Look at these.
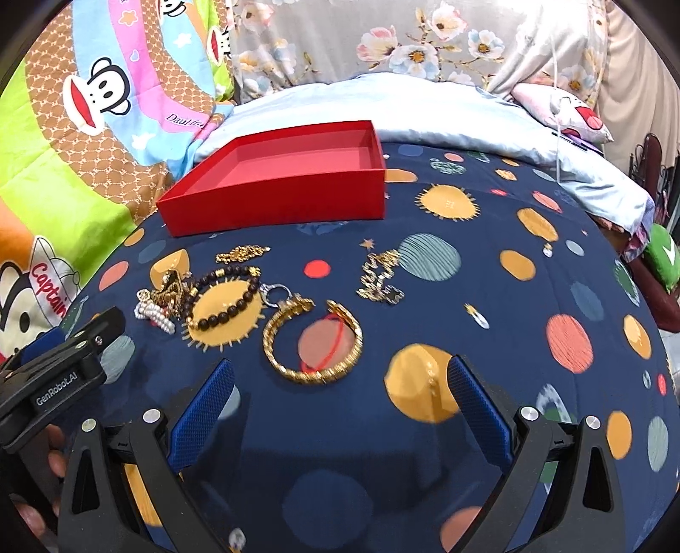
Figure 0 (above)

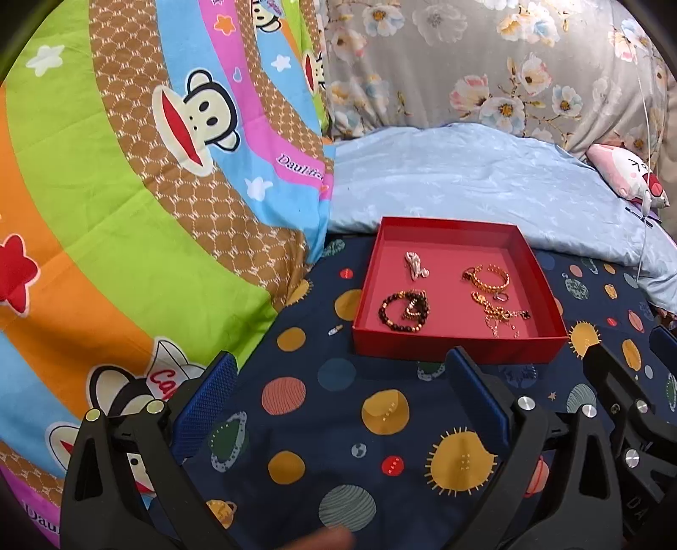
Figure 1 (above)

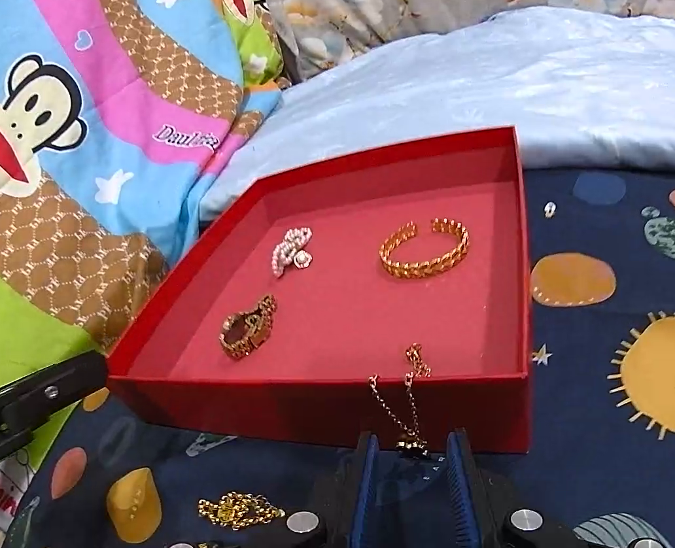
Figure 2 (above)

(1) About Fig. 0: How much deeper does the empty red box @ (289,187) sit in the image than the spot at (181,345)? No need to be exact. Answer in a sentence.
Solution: Depth difference is 0.06m.
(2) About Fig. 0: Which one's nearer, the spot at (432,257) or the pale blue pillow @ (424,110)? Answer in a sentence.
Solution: The spot at (432,257) is nearer.
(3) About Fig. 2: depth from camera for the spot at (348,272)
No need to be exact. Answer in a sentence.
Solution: The depth is 0.28m.
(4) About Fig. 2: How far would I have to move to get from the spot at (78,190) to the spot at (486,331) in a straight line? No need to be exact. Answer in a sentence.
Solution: It's about 0.50m.
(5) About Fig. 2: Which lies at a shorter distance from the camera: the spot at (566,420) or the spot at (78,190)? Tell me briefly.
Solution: The spot at (566,420).
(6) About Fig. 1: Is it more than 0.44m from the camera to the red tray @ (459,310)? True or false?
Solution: False.
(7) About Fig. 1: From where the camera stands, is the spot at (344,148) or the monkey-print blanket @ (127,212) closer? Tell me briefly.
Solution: Going with the monkey-print blanket @ (127,212).
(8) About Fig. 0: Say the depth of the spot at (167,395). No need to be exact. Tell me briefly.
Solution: About 0.13m from the camera.
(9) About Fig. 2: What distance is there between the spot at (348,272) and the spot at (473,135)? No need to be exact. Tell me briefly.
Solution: About 0.15m, straight-line.
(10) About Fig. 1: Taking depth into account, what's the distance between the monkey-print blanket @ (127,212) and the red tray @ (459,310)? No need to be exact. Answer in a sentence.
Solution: It comes to 0.43m.
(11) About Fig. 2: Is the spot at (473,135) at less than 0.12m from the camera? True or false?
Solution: False.
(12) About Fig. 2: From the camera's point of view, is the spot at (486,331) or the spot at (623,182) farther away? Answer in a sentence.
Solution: My answer is the spot at (623,182).
